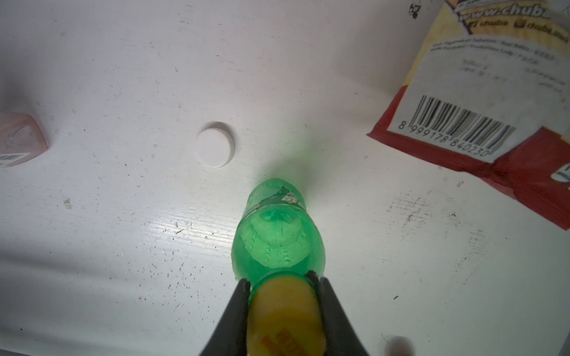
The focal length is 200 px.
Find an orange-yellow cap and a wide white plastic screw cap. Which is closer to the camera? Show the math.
Orange-yellow cap: pixel (286, 331), depth ≈ 6.8 cm
Wide white plastic screw cap: pixel (214, 141), depth ≈ 20.8 cm
Depths: 6.8 < 20.8
Closer to the camera: orange-yellow cap
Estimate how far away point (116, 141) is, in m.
0.219
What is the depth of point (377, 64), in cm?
20.3
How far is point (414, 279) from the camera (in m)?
0.243
